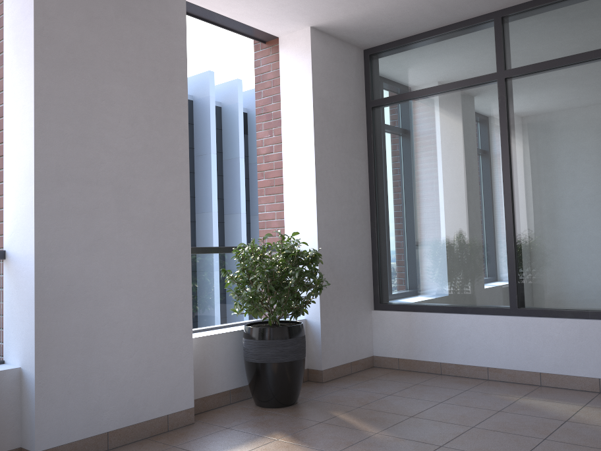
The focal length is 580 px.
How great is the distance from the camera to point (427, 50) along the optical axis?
5.01 m

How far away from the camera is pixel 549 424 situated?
11.1ft

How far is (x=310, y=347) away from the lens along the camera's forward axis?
4746mm

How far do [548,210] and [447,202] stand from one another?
82cm

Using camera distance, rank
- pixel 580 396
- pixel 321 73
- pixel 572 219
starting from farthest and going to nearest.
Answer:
pixel 321 73 → pixel 572 219 → pixel 580 396

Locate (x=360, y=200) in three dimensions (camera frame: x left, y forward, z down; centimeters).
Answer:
(-54, 523, -22)

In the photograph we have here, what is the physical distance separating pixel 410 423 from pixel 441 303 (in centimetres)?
158

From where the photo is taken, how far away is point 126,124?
11.2 feet

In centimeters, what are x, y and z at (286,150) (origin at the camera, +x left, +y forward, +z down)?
(12, 495, -64)

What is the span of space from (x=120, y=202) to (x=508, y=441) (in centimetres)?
250

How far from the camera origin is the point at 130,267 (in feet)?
11.1

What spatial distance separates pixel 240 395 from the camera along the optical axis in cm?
418

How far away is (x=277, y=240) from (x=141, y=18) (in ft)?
7.09

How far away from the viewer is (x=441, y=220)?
4.91 m

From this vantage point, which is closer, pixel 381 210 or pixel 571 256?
pixel 571 256

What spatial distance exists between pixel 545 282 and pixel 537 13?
2042 millimetres

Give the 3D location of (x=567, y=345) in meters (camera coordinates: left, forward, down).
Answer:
(-1.92, 4.19, 0.86)

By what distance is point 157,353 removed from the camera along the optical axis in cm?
348

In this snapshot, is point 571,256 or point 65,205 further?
point 571,256

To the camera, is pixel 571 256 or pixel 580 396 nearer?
pixel 580 396

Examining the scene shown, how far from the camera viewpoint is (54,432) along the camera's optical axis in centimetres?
298

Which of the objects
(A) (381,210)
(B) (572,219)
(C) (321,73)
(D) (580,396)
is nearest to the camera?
(D) (580,396)

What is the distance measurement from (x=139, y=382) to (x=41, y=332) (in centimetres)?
67
